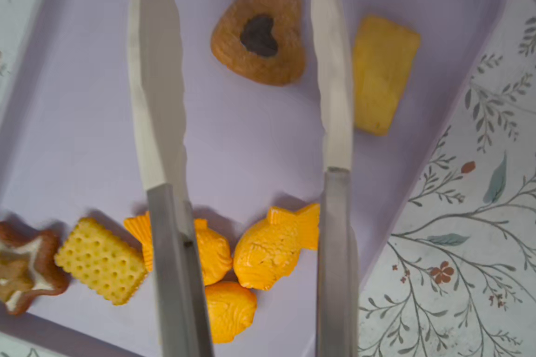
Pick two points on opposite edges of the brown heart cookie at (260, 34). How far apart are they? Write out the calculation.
Actual size ≈ 4.8 cm
Endpoints: (211, 38), (299, 31)
Size in pixels = √((299 - 211)² + (38 - 31)²) = 88 px
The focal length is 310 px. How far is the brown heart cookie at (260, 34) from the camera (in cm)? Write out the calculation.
Distance from the camera = focal length · actual size / size in pixels = 310 · 4.8 / 88 = 16.9 cm
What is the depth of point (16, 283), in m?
0.169
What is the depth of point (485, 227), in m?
0.215
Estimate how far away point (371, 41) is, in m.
0.176
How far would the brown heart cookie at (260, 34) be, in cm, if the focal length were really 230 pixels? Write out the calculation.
Distance from the camera = focal length · actual size / size in pixels = 230 · 4.8 / 88 = 12.5 cm
